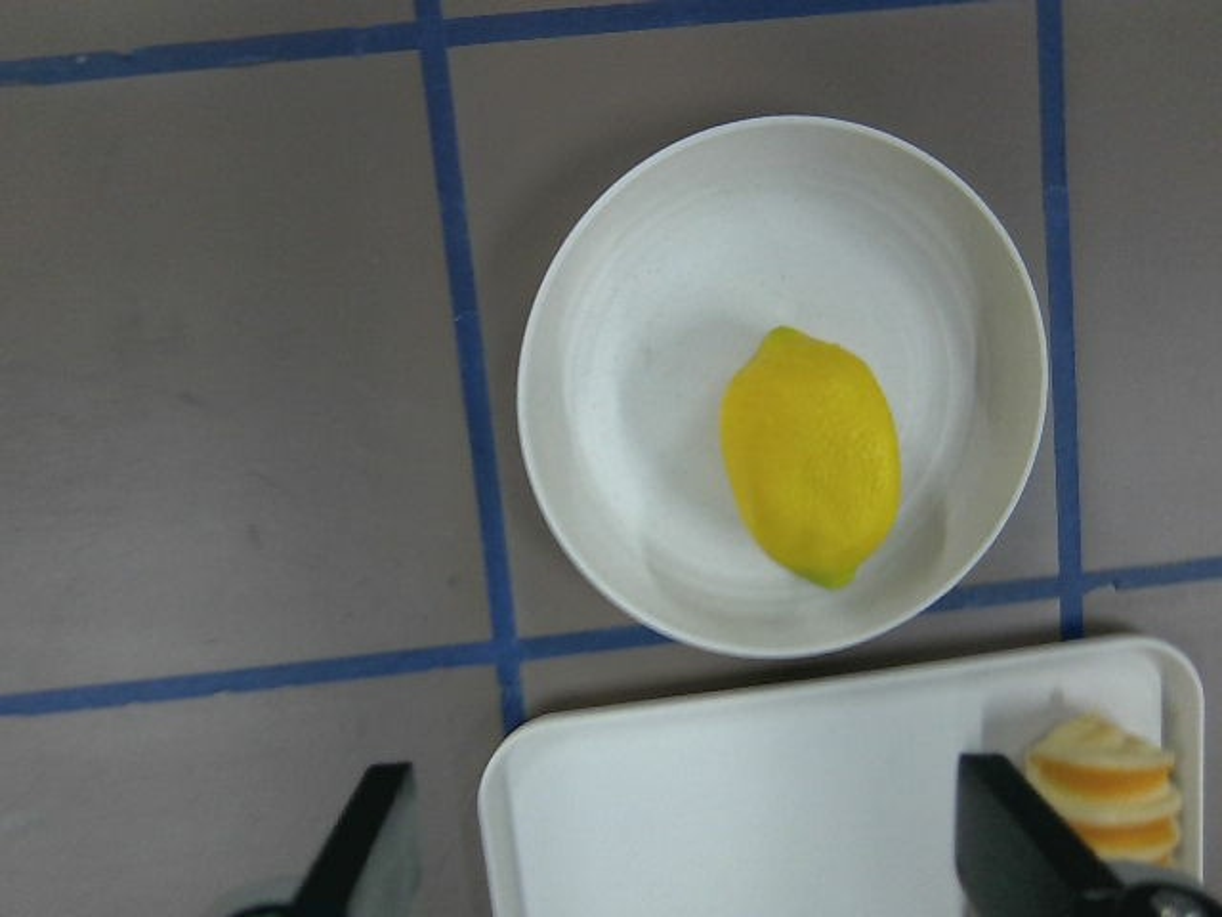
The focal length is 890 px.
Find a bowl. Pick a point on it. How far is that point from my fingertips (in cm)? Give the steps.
Where the fingertips would meet: pixel (680, 778), depth ≈ 16.0 cm
Bowl: pixel (821, 228), depth ≈ 33.9 cm
Forward = object depth - fingertip depth = 33.9 - 16.0 = 17.9 cm
Right of the fingertips ≈ 6.7 cm
Down from the fingertips ≈ -14.5 cm
Distance = √(forward² + right² + down²) = √(17.9² + 6.7² + (-14.5)²) = 24.0 cm
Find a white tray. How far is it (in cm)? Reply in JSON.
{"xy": [783, 801], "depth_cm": 37.6}
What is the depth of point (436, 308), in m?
0.340
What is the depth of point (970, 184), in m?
0.343
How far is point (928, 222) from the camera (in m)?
0.334
